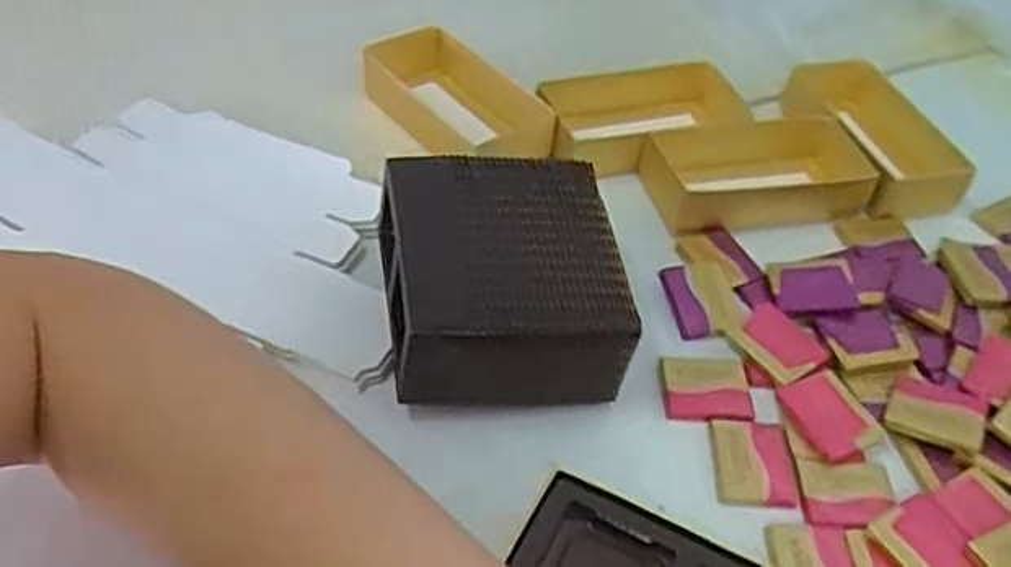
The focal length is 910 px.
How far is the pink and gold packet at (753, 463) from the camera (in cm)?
38.4
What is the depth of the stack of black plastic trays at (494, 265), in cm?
40.7
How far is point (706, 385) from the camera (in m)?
0.41
